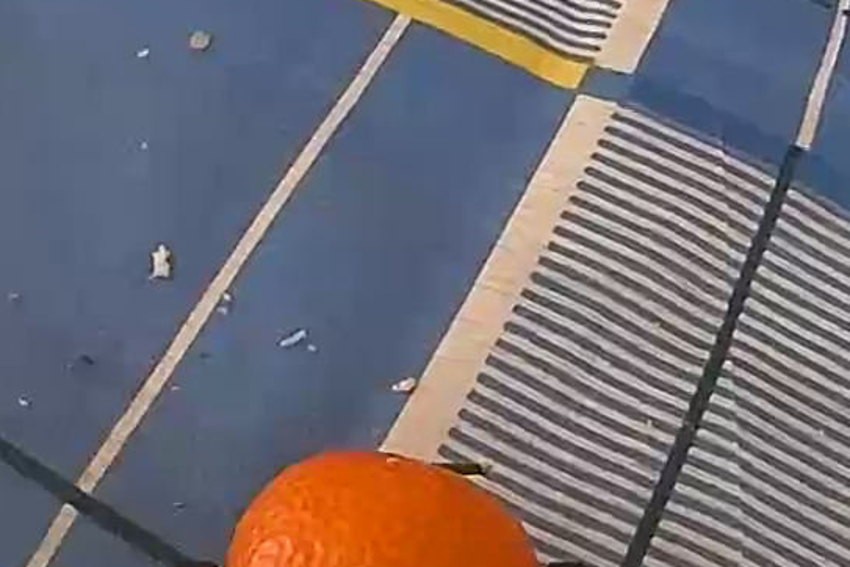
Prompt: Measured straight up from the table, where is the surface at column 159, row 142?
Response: 0 mm

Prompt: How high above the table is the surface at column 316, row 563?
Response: 32 mm

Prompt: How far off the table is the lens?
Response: 137 mm

